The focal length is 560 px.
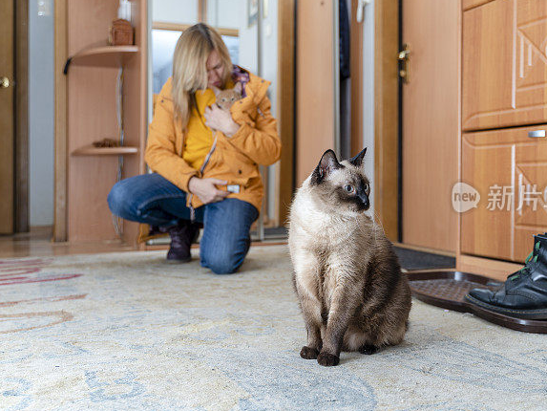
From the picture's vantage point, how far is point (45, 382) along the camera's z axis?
1.07 m

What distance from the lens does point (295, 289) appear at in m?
1.30

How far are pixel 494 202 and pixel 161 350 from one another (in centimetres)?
133

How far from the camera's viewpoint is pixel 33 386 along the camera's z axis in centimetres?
105

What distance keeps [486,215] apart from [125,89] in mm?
2569

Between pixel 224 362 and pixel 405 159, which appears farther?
pixel 405 159

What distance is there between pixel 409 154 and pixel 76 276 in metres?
2.10

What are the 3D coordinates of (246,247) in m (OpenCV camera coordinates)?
(-0.12, 0.19, 2.52)

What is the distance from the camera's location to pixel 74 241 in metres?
3.76

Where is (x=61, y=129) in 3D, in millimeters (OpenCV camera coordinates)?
(-1395, -500, 3713)

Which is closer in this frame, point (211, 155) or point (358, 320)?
point (358, 320)

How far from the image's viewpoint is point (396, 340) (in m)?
1.32

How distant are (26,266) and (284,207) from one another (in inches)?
84.0

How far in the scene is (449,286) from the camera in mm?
2068

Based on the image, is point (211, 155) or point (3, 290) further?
point (211, 155)

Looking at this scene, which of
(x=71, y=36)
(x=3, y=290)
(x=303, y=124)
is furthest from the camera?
(x=303, y=124)

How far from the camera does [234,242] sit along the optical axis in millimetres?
2421

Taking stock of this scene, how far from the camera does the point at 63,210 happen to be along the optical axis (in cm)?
380

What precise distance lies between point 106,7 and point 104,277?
87.2 inches

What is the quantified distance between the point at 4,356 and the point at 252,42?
271cm

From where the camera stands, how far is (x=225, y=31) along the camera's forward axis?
3484mm

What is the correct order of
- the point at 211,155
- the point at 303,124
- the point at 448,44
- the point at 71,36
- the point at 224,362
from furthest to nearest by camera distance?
the point at 303,124, the point at 71,36, the point at 448,44, the point at 211,155, the point at 224,362

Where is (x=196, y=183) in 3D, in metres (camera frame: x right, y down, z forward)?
(-0.34, -0.10, 2.46)
